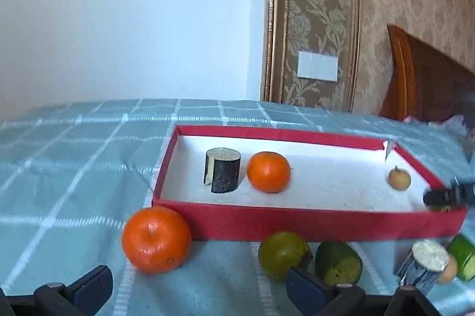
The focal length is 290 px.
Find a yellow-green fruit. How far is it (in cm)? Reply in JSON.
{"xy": [282, 251], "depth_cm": 17.3}
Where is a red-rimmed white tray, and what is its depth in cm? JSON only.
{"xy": [339, 195], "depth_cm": 28.5}
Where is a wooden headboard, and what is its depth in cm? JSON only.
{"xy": [430, 87], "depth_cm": 96.4}
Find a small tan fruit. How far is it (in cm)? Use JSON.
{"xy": [399, 179], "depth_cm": 28.6}
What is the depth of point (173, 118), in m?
0.503
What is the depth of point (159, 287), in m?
0.178
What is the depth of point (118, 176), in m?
0.305
